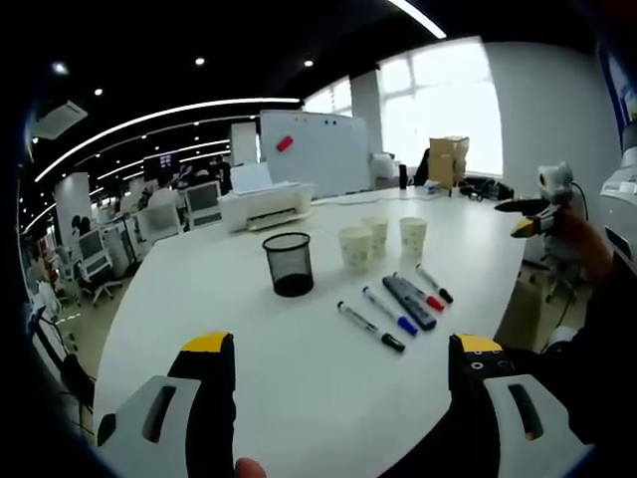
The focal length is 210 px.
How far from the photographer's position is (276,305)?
0.350m

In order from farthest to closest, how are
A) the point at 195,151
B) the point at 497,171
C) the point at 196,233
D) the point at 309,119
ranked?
the point at 195,151, the point at 497,171, the point at 309,119, the point at 196,233

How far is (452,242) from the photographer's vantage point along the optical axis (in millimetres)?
553

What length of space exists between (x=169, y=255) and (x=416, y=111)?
9.738ft

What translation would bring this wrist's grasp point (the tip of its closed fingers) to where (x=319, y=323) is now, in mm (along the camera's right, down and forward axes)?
(-23, 77, 179)

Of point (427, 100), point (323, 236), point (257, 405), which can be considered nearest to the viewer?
point (257, 405)

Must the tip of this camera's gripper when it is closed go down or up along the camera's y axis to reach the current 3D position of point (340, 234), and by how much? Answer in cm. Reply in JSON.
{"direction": "up", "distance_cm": 6.2}

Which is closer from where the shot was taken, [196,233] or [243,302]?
[243,302]

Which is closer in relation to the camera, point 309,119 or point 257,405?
point 257,405

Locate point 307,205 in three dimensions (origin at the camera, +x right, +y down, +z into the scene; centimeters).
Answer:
(-14.2, -16.2, 98.4)

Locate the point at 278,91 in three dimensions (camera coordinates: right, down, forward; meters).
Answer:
(-1.260, -3.188, 3.553)

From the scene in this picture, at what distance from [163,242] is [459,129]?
2.879m

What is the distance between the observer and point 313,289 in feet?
1.298

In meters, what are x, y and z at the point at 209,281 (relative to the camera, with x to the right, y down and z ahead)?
(-0.309, 0.101, 0.435)

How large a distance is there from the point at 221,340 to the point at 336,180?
1476mm

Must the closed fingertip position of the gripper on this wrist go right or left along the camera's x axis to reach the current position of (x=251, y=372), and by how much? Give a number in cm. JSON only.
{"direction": "left", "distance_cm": 10.5}

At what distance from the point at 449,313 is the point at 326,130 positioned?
1.378 metres

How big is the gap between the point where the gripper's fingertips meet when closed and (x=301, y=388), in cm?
14.2

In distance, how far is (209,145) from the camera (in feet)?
14.851

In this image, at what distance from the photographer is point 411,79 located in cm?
210.2

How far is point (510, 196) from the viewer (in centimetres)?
115.9

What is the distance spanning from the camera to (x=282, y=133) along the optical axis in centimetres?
114.1

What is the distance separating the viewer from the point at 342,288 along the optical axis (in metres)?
0.391

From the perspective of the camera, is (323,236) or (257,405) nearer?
(257,405)

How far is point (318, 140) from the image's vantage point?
1.306 meters

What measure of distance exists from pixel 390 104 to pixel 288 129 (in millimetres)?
2212

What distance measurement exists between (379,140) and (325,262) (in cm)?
296.5
